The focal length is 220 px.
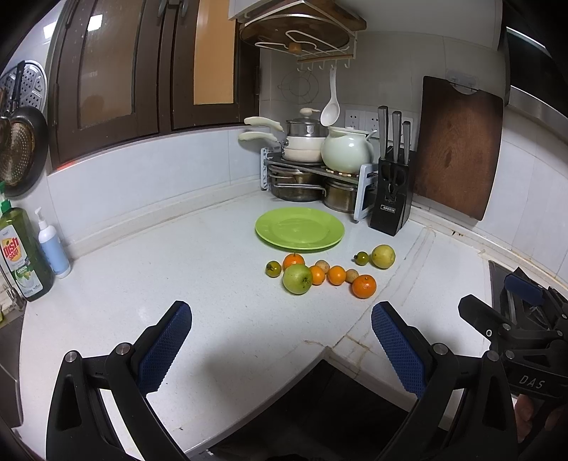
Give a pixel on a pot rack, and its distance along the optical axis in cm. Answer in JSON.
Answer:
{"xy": [362, 188], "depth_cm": 53.8}

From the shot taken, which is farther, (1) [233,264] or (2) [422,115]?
(2) [422,115]

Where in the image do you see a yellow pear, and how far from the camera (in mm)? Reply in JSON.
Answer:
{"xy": [382, 255], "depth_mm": 406}

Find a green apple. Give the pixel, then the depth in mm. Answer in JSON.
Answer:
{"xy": [297, 278], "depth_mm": 345}

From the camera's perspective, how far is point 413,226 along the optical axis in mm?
611

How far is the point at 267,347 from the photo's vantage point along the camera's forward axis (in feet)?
0.90

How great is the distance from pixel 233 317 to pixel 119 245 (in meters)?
0.42

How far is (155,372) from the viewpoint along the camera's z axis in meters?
0.06

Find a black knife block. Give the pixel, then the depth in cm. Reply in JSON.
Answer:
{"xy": [392, 209], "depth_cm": 52.7}

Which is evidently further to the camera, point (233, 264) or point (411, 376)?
point (233, 264)

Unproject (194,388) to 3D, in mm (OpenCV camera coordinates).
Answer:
(-108, 183, 209)

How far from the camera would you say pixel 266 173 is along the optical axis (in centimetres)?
79.2

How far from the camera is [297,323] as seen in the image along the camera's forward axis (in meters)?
0.31

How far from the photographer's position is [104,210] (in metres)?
0.46

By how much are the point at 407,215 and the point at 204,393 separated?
686mm

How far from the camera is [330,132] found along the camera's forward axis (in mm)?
558

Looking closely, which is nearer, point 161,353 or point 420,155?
point 161,353

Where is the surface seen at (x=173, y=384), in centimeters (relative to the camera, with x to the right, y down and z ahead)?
(-13.7, 18.2, 20.9)

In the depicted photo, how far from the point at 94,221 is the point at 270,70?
790mm

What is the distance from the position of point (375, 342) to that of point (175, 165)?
66.6 centimetres

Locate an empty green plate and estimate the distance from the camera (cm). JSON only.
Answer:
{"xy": [300, 229], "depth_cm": 55.9}

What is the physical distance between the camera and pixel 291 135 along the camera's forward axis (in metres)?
0.68
